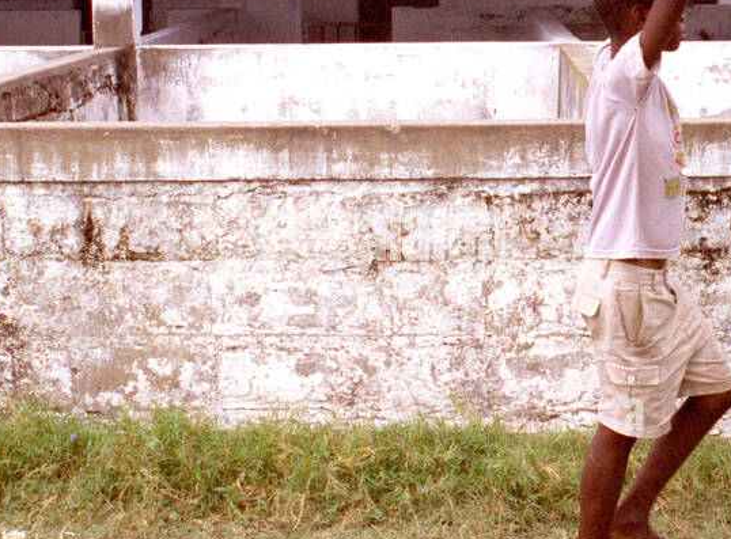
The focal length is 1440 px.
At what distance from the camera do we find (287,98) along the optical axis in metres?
8.92

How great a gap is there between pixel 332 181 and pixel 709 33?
753 cm

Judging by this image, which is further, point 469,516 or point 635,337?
point 469,516

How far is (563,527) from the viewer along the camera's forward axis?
14.5 ft

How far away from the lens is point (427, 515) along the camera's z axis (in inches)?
178

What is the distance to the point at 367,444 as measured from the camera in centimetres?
476

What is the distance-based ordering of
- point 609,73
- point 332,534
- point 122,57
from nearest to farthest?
point 609,73
point 332,534
point 122,57

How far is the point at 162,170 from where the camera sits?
5020mm

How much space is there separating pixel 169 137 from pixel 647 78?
2.02 m

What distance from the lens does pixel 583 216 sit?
16.2 feet

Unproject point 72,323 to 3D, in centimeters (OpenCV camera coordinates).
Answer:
(-103, 19, 513)

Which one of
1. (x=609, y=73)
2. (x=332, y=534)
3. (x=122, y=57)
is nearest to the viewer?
(x=609, y=73)

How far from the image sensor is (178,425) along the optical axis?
489cm

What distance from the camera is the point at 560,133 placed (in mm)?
4877

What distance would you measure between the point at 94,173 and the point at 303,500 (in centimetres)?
139

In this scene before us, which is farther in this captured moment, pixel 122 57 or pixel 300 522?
pixel 122 57

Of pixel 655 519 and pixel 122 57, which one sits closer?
pixel 655 519

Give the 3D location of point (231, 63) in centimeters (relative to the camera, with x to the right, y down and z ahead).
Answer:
(-82, -127, 896)

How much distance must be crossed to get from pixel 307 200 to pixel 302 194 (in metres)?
0.03

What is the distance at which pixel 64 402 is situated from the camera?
518cm

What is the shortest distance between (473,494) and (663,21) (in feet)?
5.96

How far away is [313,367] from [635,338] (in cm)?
170

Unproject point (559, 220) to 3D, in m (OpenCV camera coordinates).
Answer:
(0.67, -0.17, 4.96)
